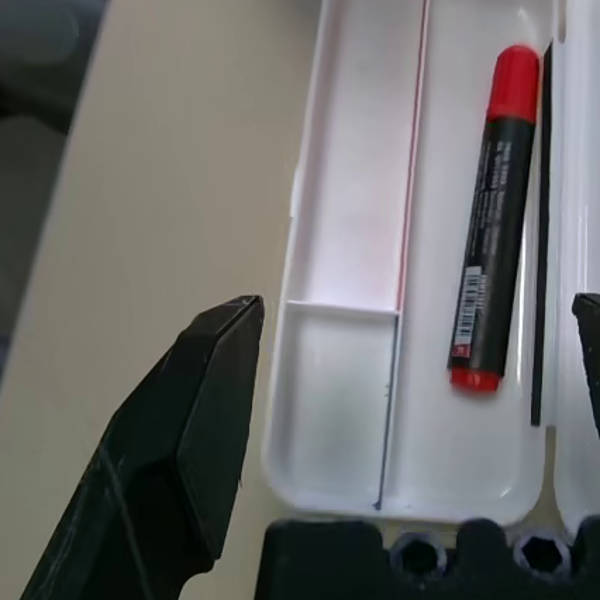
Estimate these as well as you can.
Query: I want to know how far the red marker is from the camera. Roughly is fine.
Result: 0.19 m
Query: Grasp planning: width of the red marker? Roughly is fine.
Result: 0.02 m
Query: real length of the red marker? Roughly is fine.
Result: 0.13 m
